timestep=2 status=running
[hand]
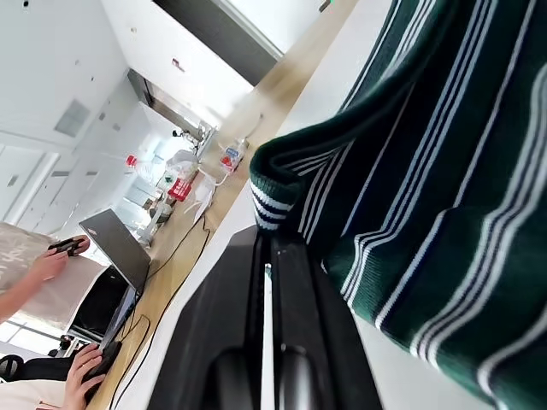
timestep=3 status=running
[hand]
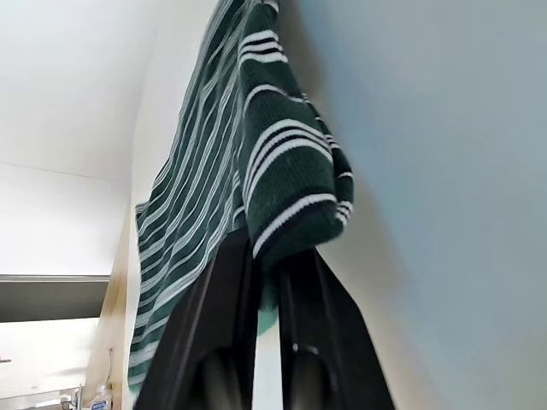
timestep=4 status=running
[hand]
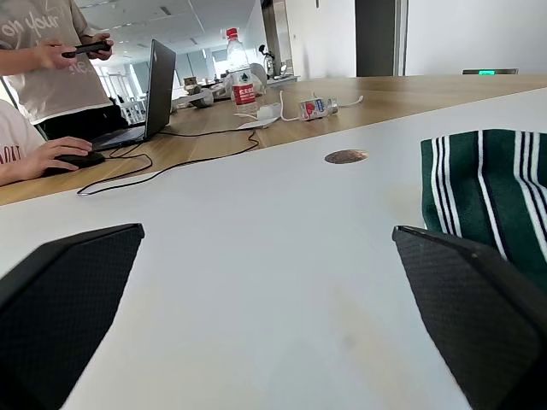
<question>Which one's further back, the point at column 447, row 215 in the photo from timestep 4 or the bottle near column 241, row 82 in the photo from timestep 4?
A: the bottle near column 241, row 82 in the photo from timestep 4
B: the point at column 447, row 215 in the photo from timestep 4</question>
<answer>A</answer>
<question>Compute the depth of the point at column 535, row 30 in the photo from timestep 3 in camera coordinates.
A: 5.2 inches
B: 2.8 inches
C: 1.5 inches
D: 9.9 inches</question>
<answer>B</answer>
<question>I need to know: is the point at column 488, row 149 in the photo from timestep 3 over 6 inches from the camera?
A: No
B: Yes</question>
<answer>A</answer>
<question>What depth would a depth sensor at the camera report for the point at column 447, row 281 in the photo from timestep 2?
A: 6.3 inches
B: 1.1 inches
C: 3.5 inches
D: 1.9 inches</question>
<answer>C</answer>
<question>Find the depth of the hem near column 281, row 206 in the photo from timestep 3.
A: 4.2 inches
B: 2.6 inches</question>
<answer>B</answer>
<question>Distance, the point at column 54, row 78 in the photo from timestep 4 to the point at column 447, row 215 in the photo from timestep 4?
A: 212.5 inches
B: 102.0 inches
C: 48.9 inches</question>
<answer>C</answer>
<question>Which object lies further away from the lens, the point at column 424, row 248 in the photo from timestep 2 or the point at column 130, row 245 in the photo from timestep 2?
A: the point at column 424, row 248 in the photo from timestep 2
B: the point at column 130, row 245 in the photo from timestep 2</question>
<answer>B</answer>
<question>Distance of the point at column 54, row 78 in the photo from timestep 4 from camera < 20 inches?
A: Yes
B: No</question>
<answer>B</answer>
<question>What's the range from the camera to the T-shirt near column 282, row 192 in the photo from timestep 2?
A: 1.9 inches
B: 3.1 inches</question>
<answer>B</answer>
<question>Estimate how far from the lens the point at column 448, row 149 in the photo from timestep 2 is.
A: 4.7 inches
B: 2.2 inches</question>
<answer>A</answer>
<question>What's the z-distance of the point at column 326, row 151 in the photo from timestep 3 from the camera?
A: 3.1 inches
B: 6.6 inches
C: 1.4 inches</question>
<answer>A</answer>
